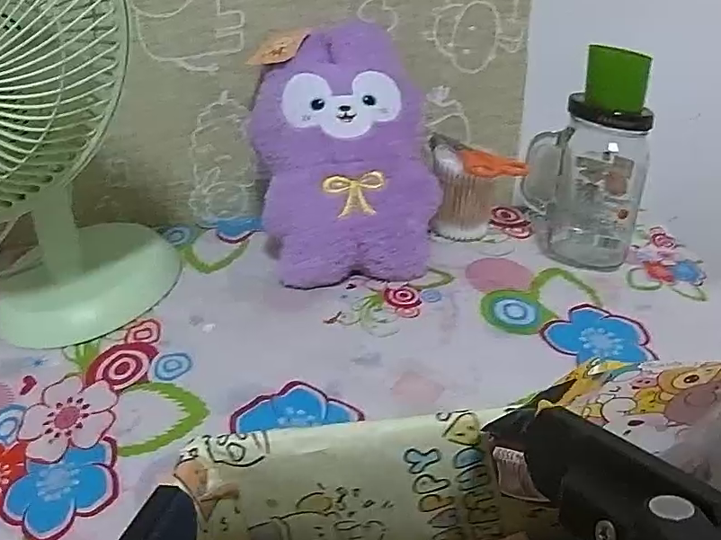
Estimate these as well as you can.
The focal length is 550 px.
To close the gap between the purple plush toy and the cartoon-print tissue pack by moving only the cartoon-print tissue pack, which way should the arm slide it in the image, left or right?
left

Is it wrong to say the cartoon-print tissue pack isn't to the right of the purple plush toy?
yes

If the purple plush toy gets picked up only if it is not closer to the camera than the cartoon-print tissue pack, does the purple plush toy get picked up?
yes

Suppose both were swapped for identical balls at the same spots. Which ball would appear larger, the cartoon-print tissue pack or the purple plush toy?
the cartoon-print tissue pack

